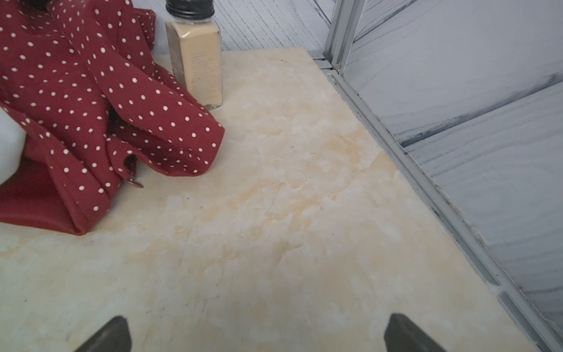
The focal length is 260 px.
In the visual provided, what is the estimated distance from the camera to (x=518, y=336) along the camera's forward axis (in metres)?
0.188

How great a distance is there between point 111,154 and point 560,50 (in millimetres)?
359

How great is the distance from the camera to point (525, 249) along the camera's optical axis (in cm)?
25.2

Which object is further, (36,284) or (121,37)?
(121,37)

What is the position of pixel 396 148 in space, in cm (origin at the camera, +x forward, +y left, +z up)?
(31.9, -13.5, 3.0)

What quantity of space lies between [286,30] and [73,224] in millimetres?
376

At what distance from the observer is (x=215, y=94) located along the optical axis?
269mm

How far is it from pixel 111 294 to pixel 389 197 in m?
0.225

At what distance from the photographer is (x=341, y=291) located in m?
0.186

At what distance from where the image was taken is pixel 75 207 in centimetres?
17.3

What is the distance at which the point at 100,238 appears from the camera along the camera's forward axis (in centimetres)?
17.5

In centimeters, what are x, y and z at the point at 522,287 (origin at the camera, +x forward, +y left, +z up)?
(25.8, -21.9, -9.4)

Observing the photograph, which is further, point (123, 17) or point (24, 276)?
point (123, 17)

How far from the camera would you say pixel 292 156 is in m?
0.252

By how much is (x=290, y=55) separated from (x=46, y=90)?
29.2 centimetres

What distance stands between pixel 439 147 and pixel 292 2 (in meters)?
0.278

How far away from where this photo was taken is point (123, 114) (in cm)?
19.9

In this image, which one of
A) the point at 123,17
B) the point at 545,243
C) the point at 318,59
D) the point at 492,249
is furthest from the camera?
the point at 318,59

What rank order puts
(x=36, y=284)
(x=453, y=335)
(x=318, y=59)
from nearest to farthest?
(x=36, y=284), (x=453, y=335), (x=318, y=59)

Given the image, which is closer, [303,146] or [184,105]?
[184,105]

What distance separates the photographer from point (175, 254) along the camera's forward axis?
179 mm

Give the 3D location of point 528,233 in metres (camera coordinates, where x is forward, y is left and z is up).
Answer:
(0.248, -0.217, -0.047)

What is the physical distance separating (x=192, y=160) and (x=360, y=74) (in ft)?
0.970
